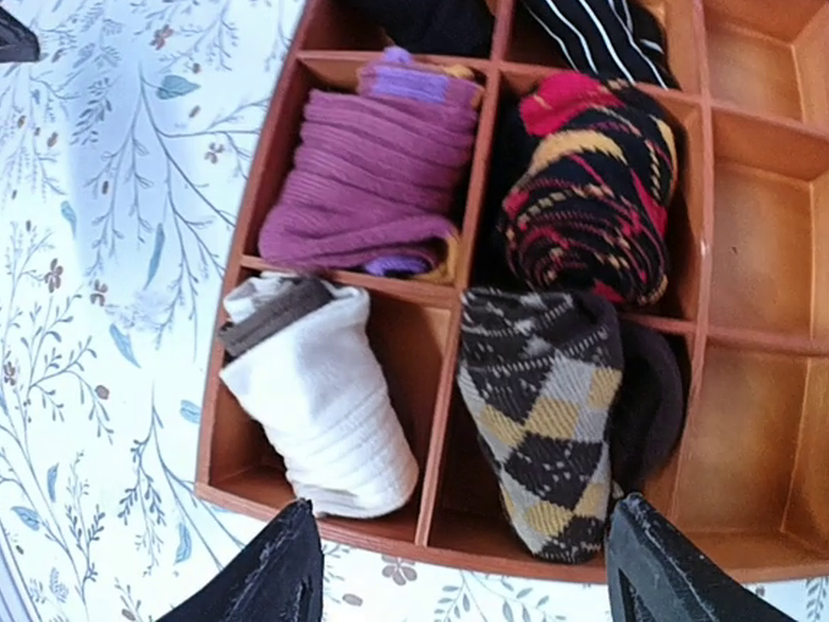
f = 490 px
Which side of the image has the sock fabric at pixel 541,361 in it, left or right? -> Right
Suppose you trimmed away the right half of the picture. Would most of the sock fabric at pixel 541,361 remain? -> No
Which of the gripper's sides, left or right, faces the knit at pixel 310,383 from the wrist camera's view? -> Left
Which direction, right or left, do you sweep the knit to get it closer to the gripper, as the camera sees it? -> Right
